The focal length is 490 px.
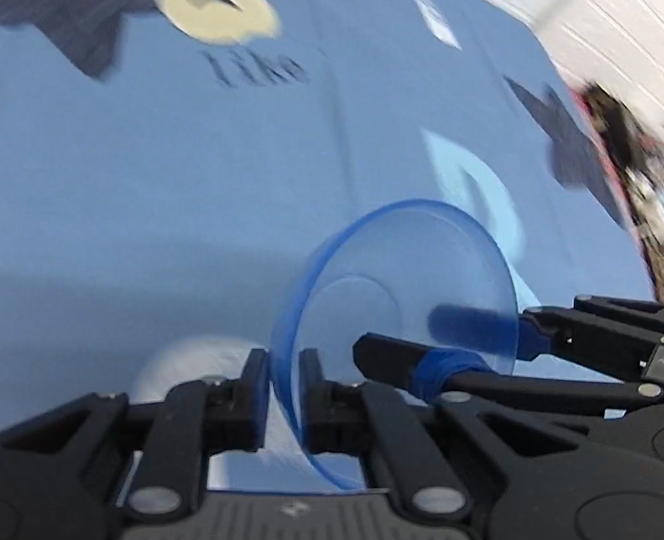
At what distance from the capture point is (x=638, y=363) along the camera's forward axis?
0.520 ft

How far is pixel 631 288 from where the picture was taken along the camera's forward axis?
1.688ft

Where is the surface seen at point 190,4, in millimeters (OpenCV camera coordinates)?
(-117, -223, 353)

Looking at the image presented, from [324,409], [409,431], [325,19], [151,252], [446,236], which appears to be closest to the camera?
[409,431]

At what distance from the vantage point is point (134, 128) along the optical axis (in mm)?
281

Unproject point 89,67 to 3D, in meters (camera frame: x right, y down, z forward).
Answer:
(-0.165, -0.138, 0.282)

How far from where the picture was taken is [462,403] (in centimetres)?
9.7

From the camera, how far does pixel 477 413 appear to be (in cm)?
9.1

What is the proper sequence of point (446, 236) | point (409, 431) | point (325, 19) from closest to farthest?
1. point (409, 431)
2. point (446, 236)
3. point (325, 19)

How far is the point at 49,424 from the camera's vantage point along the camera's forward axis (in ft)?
0.25

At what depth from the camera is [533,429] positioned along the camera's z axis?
8.3 cm

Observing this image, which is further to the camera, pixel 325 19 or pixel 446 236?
pixel 325 19

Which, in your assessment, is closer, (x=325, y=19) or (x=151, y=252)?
(x=151, y=252)

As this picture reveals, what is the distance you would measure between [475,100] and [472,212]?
0.17 meters

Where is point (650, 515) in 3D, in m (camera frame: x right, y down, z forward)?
(0.046, 0.035, 0.051)

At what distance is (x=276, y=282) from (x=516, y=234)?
0.823 feet

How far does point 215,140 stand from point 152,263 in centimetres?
10.1

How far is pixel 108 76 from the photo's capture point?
0.939 feet

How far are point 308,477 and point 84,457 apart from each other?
0.20 m

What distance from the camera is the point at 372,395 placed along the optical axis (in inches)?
4.00

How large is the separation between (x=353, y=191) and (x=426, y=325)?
0.16 meters

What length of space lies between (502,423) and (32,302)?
0.729ft
